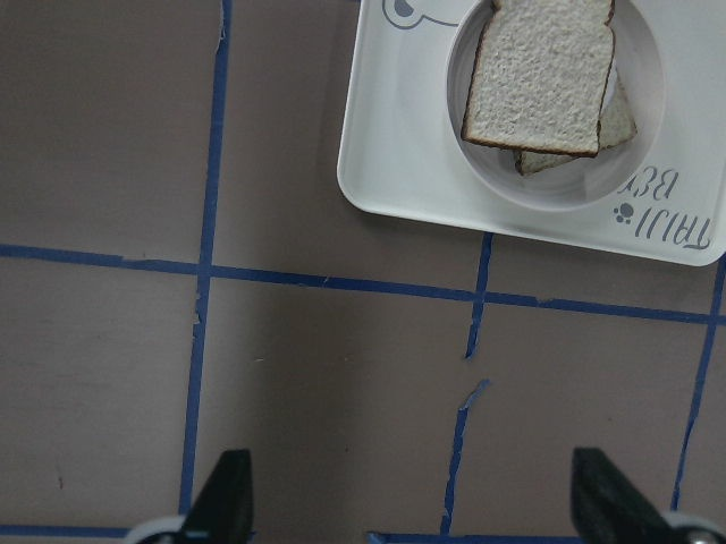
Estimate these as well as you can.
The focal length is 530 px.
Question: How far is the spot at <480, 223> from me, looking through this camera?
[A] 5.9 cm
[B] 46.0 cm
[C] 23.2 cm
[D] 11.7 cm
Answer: B

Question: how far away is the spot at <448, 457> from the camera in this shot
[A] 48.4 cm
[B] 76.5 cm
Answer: A

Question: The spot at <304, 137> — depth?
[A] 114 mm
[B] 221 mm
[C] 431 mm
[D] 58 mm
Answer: C

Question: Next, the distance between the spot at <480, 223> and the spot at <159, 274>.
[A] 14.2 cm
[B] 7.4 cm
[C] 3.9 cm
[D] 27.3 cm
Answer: D

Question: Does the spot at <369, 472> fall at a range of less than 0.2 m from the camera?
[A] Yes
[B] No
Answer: B

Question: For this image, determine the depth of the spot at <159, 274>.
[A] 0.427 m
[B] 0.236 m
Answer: A

